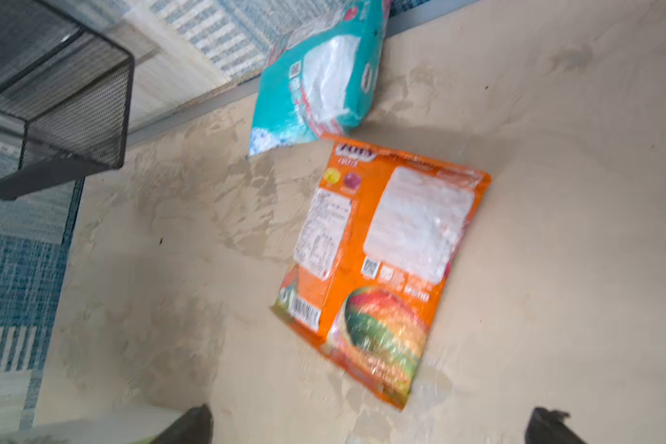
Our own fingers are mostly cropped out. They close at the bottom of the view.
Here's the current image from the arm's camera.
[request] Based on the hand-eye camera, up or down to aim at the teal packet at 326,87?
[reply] up
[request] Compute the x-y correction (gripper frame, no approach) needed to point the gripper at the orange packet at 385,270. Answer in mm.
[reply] 11 millimeters to the right, 24 millimeters down
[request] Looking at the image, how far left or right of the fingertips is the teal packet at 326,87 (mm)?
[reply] 37 millimeters to the left
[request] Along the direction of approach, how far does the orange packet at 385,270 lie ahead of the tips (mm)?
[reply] 127 millimeters
